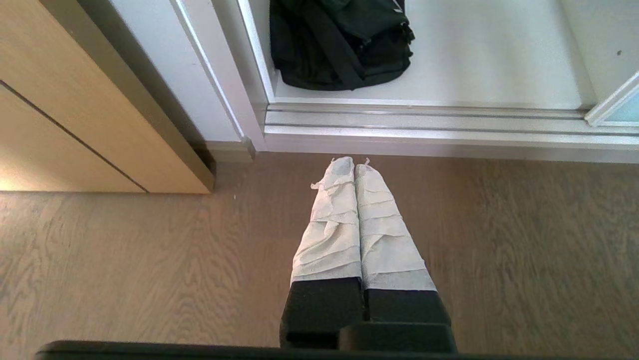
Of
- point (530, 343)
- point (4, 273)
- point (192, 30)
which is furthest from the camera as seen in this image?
point (4, 273)

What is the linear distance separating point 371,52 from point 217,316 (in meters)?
0.68

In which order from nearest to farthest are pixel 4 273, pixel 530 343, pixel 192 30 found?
1. pixel 192 30
2. pixel 530 343
3. pixel 4 273

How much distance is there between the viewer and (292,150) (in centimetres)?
82.6

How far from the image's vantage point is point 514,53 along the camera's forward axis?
0.83m

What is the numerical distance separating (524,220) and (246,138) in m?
0.67

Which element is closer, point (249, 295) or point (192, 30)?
point (192, 30)

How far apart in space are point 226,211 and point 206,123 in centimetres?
20.9

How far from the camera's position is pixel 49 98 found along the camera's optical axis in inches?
18.06

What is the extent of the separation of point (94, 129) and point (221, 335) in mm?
453

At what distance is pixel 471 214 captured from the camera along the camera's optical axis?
2.446ft

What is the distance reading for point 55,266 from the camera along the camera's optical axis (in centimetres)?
73.0

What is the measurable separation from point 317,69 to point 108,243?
62.6cm

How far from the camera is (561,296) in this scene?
66.2cm

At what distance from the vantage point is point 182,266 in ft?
2.36

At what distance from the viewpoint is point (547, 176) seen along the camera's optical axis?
2.559 feet

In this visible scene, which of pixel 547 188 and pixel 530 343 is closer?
pixel 530 343

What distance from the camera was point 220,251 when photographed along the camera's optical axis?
2.393ft

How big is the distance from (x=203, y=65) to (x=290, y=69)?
0.24 metres

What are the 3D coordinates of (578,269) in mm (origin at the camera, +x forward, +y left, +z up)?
(685, -553, -180)

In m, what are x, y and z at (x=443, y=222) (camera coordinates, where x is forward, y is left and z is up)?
(0.740, -0.281, -0.086)

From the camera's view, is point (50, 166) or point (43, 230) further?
point (43, 230)

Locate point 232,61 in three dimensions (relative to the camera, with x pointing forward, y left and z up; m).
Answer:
(0.552, 0.150, 0.211)
